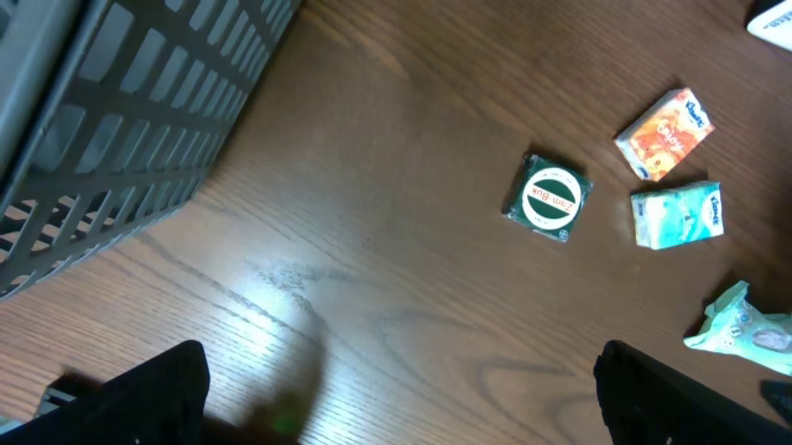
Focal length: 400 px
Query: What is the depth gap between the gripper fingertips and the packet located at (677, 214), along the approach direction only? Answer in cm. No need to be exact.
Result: Roughly 26 cm.
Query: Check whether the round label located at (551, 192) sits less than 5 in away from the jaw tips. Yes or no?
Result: No
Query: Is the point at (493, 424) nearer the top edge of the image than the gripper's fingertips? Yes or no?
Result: No.
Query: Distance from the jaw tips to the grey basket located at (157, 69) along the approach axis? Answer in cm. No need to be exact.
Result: It's 11 cm.
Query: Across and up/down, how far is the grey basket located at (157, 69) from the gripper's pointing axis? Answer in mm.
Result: You'd move 104 mm to the left and 56 mm up.
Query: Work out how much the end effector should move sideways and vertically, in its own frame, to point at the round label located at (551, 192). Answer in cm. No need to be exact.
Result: In the gripper frame, pointing the fingers straight at the round label located at (551, 192) calls for a shift of 14 cm to the right and 6 cm down.
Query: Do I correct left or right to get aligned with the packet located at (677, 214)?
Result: Should be right.
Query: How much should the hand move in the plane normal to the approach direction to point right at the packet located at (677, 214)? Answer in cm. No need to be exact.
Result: The in-plane displacement from the gripper axis to the packet located at (677, 214) amounts to 26 cm to the right and 8 cm down.
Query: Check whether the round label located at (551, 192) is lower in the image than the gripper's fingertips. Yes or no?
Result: No.
